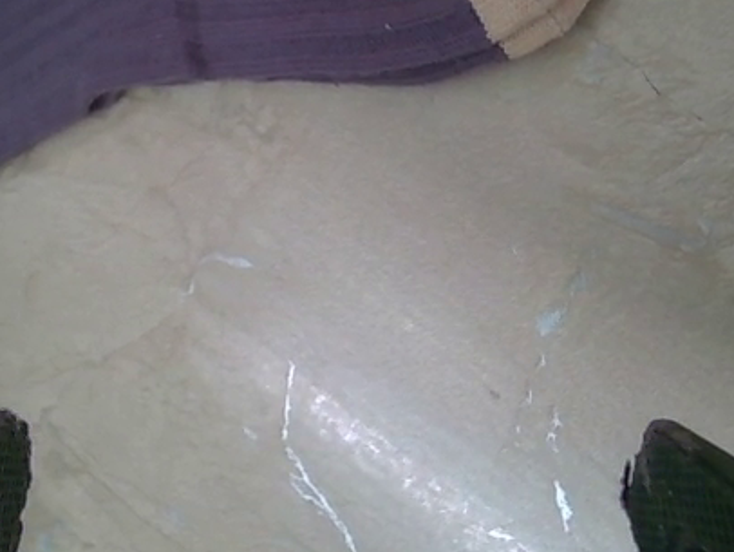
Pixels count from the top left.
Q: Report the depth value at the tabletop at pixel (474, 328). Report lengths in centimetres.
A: about 19.3cm
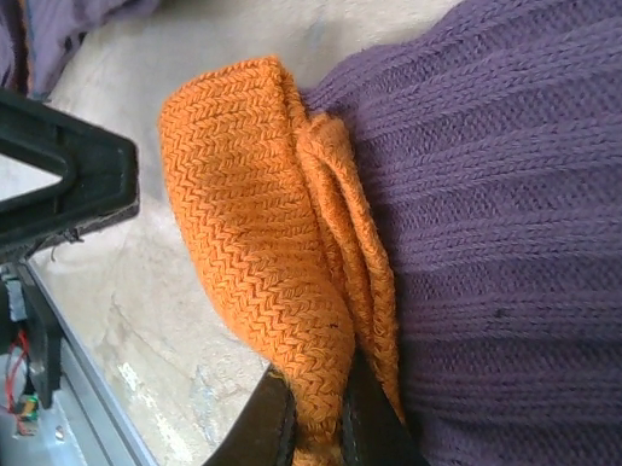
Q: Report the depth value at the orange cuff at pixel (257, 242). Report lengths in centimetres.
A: about 8.5cm
